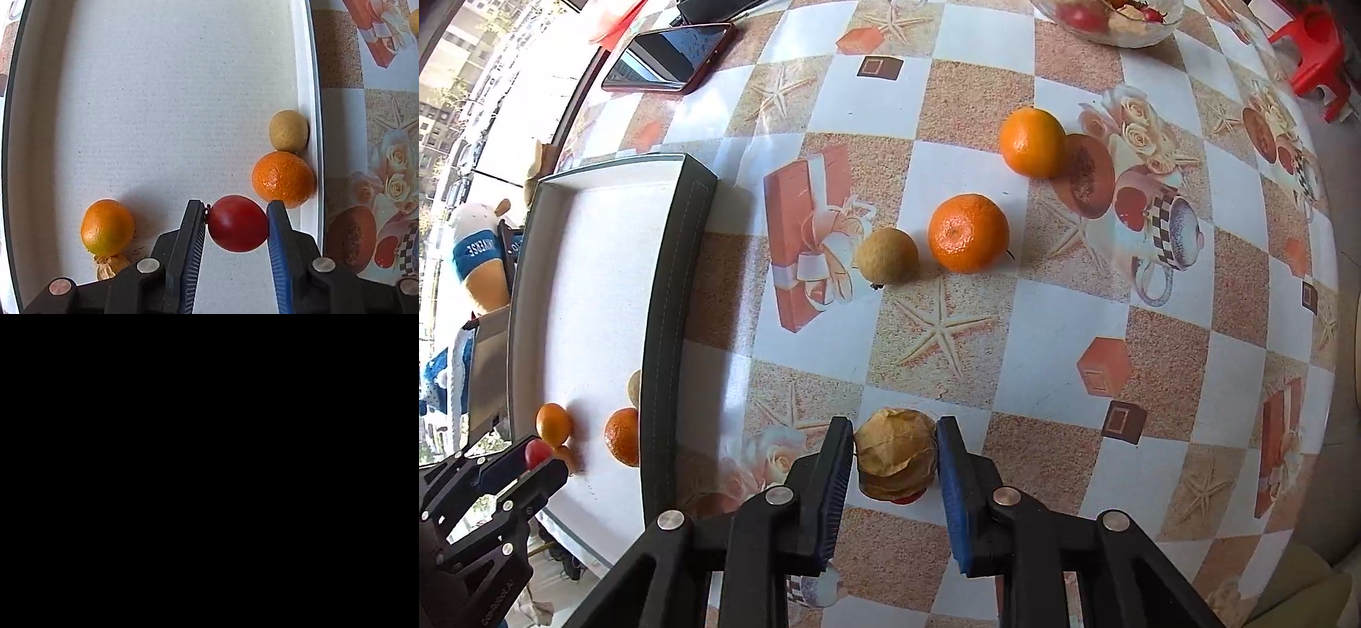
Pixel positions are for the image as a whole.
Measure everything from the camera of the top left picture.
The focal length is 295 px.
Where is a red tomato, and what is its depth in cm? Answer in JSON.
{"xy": [238, 225], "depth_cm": 10.7}
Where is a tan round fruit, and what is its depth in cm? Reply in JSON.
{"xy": [289, 130], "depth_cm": 17.7}
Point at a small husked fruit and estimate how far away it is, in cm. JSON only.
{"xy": [110, 266], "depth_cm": 16.0}
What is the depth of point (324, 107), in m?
0.207
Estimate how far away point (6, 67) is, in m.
0.193
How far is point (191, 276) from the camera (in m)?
0.079
